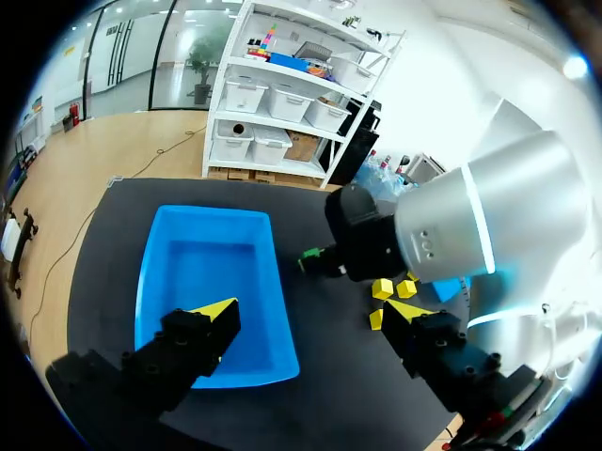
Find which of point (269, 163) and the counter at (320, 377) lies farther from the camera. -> point (269, 163)
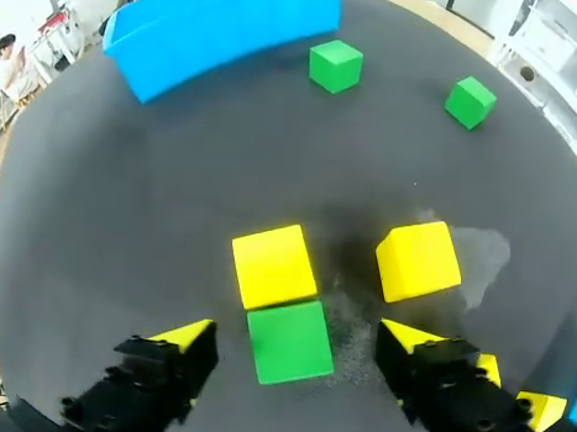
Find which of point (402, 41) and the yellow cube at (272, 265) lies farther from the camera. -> point (402, 41)
